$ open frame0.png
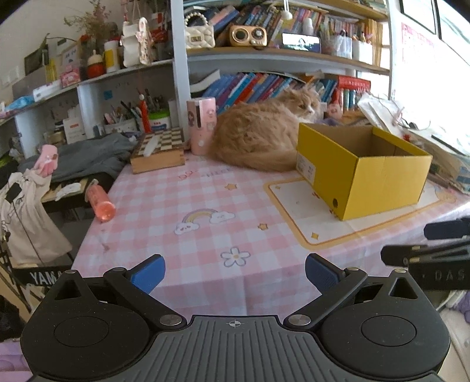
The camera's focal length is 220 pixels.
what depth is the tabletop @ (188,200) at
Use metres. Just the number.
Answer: 0.419
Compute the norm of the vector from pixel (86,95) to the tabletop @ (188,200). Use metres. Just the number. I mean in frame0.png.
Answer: 0.695
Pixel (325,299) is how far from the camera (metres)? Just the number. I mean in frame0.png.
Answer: 0.069
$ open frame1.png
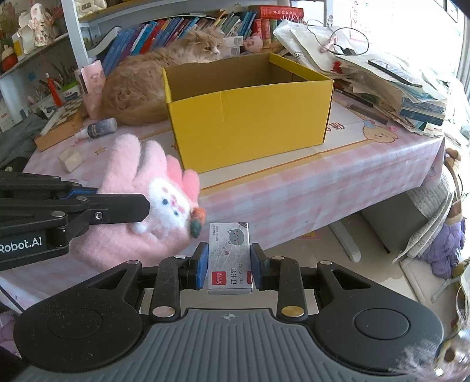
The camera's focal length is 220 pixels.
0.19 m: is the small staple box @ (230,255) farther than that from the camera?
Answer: no
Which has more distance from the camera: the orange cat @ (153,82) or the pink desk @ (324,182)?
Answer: orange cat
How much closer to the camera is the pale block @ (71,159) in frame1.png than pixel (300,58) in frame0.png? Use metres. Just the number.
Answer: 0.385
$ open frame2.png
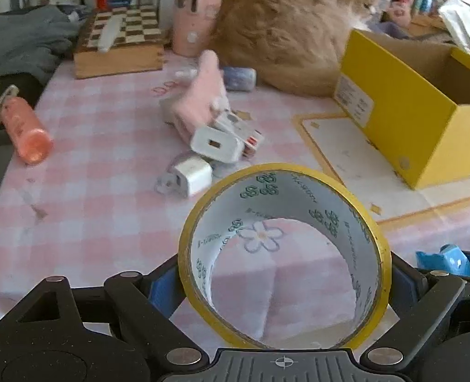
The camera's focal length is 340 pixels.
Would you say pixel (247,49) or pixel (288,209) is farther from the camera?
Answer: pixel (247,49)
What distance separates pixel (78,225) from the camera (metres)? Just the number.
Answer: 0.288
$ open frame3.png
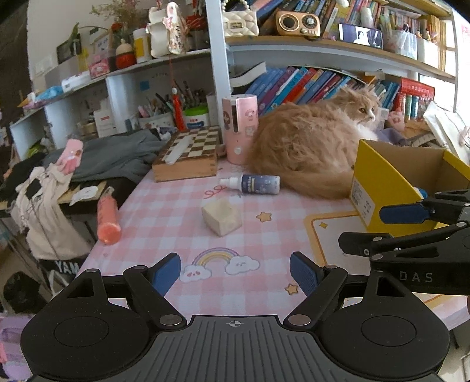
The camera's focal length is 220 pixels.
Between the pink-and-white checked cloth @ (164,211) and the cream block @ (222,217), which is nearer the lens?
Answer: cream block
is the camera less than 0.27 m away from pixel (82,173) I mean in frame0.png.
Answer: no
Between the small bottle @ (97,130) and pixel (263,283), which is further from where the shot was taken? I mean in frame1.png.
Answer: small bottle @ (97,130)
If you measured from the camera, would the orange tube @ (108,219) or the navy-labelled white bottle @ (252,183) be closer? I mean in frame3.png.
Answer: orange tube
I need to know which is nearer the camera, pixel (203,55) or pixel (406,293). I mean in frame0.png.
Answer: pixel (406,293)
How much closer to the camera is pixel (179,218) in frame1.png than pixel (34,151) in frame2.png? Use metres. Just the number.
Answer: 0.163
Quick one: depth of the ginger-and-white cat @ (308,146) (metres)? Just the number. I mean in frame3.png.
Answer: 0.397
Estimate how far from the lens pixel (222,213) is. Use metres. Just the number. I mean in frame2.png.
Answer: 0.145
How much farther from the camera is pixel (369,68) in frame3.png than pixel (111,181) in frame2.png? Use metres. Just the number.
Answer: 0.314
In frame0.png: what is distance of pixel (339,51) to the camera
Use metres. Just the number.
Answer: 0.632
